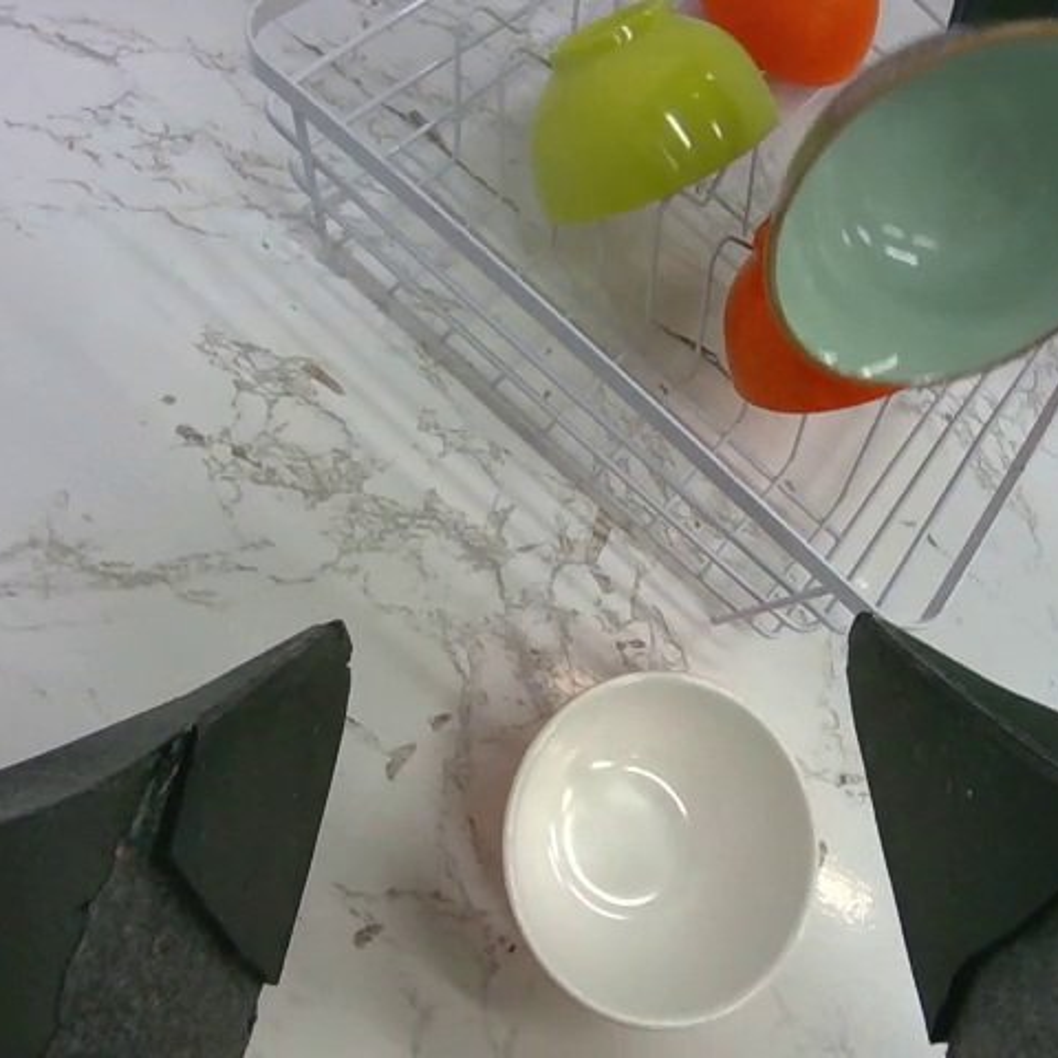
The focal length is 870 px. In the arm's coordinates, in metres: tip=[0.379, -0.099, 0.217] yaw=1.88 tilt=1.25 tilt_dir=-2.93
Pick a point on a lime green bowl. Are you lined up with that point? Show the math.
Lime green bowl: at (653, 100)
Where the gripper would land if lowered vertically: (458, 757)
Error right in the picture: about 0.051 m
Error up in the picture: about 0.241 m
Picture right, in the arm's axes = (cos(yaw), sin(yaw)) = (cos(1.88), sin(1.88)) = (-0.304, 0.953)
Picture up, in the arm's axes = (-sin(yaw), cos(yaw)) = (-0.953, -0.304)
Move = error right * picture right + error up * picture up = 0.051 * (-0.304, 0.953) + 0.241 * (-0.953, -0.304) = (-0.245, -0.025) m
New position = tip + move = (0.379, -0.099) + (-0.245, -0.025) = (0.134, -0.124) m
Distance to move = sqrt((-0.245)^2 + (-0.025)^2) = 0.246 m
Lined up (within 0.02 m)? 0.246 >= 0.02, so no
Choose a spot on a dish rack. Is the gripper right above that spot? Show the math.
Dish rack: at (457, 241)
Where the gripper would land if lowered vertically: (458, 757)
Error right in the picture: about -0.021 m
Error up in the picture: about 0.155 m
Picture right, in the arm's axes = (cos(yaw), sin(yaw)) = (cos(1.88), sin(1.88)) = (-0.304, 0.953)
Picture up, in the arm's axes = (-sin(yaw), cos(yaw)) = (-0.953, -0.304)
Move = error right * picture right + error up * picture up = -0.021 * (-0.304, 0.953) + 0.155 * (-0.953, -0.304) = (-0.141, -0.067) m
New position = tip + move = (0.379, -0.099) + (-0.141, -0.067) = (0.238, -0.166) m
Distance to move = sqrt((-0.141)^2 + (-0.067)^2) = 0.156 m
Lined up (within 0.02 m)? 0.156 >= 0.02, so no
